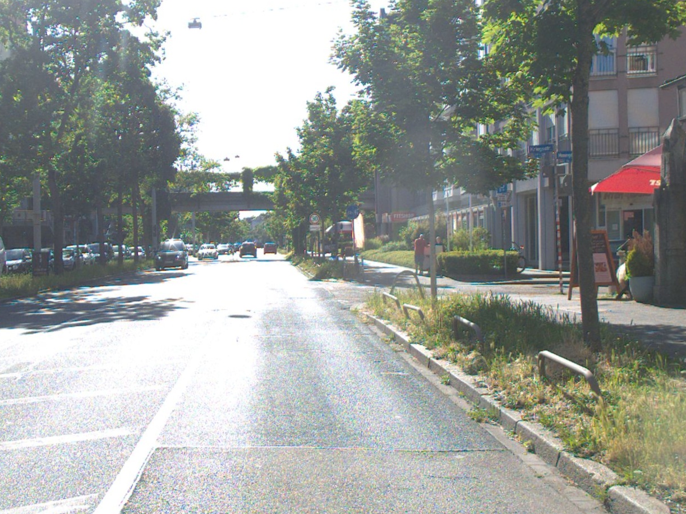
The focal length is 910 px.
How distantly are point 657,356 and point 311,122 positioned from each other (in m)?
32.4

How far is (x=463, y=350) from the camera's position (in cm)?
1116

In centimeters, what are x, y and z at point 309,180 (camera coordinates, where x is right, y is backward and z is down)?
(-170, -4544, -366)

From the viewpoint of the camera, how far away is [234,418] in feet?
26.6

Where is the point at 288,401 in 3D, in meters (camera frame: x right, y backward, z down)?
(-0.54, -8.91, 1.35)

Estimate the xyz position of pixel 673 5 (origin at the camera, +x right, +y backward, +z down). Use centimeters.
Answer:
(377, -1056, -274)

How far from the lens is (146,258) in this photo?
6957cm

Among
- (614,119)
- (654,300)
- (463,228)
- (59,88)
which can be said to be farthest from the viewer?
(463,228)

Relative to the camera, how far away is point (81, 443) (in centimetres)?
697

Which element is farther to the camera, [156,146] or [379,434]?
[156,146]

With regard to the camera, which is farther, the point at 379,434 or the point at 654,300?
the point at 654,300

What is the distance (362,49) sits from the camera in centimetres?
1566

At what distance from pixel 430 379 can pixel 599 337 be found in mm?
2131

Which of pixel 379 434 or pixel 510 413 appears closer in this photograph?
pixel 379 434

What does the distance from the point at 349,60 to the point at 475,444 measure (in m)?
10.9

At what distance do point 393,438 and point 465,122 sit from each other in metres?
10.4

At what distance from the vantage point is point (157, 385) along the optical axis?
32.0ft

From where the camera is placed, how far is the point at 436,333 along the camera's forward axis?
1289 centimetres

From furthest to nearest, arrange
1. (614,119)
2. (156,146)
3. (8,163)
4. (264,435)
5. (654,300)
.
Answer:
1. (156,146)
2. (614,119)
3. (8,163)
4. (654,300)
5. (264,435)

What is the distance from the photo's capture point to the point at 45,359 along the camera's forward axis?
1190cm

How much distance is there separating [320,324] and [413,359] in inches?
187

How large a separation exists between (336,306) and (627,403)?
14.9 m

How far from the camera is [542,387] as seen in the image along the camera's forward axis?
26.9 feet
